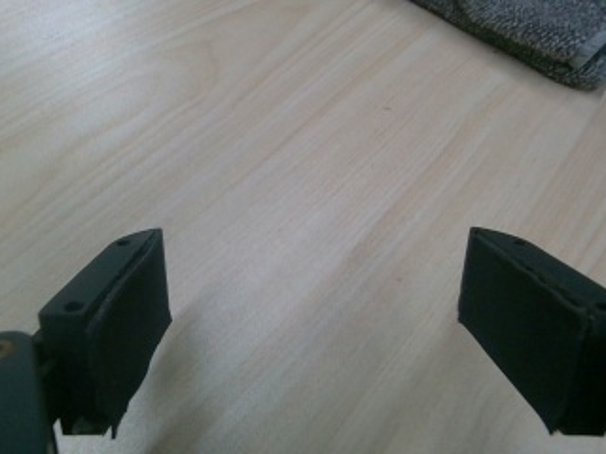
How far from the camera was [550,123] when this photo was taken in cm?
18.1

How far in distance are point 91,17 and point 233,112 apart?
85mm

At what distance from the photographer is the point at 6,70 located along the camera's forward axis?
0.511ft

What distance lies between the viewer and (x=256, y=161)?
15.0 cm

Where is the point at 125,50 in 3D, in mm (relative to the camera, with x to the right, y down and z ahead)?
(-76, -76, 170)

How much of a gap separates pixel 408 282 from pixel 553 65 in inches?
5.17

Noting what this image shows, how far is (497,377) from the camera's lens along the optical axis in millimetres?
123

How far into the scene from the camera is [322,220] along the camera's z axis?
0.142m

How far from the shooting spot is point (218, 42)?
0.180 metres

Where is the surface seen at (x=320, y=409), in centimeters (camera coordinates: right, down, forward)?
(0.5, 5.0, 11.2)

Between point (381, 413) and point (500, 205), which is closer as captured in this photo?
point (381, 413)

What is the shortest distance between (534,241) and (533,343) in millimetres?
84

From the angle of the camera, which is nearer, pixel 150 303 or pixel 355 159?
pixel 150 303

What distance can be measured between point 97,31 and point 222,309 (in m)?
0.139

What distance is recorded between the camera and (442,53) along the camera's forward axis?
19.6 cm

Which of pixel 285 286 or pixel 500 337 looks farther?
pixel 285 286

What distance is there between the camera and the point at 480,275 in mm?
92

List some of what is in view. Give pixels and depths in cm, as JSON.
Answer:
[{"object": "cloth", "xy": [553, 33], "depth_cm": 18.1}]
